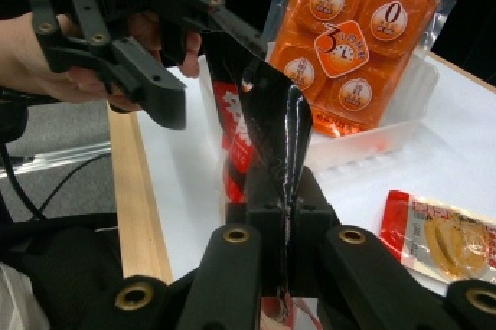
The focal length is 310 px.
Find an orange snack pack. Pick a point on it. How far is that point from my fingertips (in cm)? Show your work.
Where the fingertips would meet: at (269, 190), depth ~ 11.2 cm
Orange snack pack: at (353, 38), depth ~ 33.5 cm
Forward = object depth - fingertip depth = 33.5 - 11.2 = 22.3 cm
Right of the fingertips ~ 10.9 cm
Down from the fingertips ~ -15.1 cm
Straight-line distance = sqrt(forward**2 + right**2 + down**2) = sqrt(22.3**2 + 10.9**2 + (-15.1)**2) = 29.1 cm
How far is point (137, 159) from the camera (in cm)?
39.1
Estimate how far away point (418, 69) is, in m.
0.337
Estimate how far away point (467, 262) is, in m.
0.251
